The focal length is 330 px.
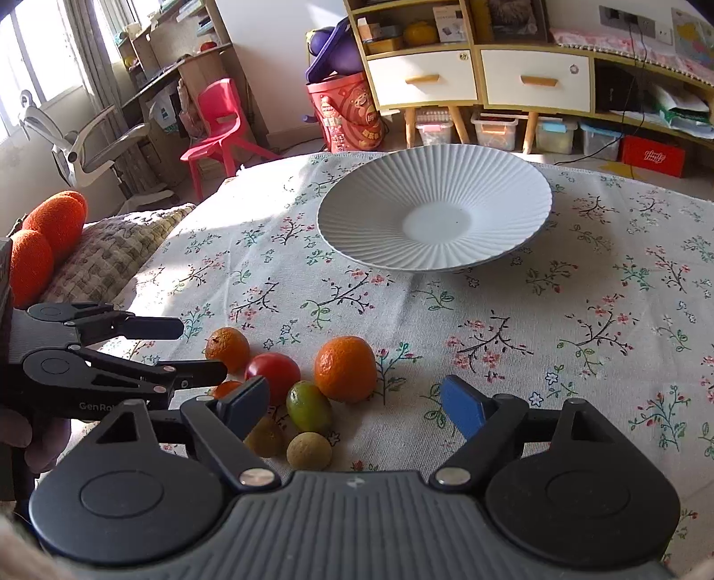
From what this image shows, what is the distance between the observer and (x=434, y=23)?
84.6 cm

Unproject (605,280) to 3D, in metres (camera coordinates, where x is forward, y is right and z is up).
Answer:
(0.210, 0.202, 0.019)

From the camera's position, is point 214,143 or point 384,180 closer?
point 384,180

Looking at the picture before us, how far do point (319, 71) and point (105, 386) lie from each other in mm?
1300

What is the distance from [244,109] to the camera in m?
1.547

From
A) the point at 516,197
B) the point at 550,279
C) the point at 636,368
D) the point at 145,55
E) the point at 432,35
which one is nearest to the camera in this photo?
the point at 636,368

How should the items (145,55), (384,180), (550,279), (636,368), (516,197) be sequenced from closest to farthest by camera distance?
(636,368)
(550,279)
(516,197)
(384,180)
(145,55)

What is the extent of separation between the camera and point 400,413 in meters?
0.189

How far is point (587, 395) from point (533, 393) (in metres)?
0.037

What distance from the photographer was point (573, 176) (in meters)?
0.312

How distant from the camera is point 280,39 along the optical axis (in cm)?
116.7

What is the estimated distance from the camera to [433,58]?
2.735ft

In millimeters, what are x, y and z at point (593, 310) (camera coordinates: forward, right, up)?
(198, 176, -5)

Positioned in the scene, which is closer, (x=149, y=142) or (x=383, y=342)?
(x=383, y=342)

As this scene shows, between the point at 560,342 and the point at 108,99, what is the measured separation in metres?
2.398

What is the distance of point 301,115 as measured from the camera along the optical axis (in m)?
1.478

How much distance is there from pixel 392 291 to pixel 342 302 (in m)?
0.040

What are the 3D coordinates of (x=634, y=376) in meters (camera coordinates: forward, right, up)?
(0.155, 0.183, -0.047)

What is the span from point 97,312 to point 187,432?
0.194 m

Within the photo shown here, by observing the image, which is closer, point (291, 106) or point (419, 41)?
point (419, 41)

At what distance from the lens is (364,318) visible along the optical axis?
0.248 meters

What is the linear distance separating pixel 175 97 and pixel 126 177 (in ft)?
1.910

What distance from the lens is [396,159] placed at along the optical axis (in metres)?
0.342
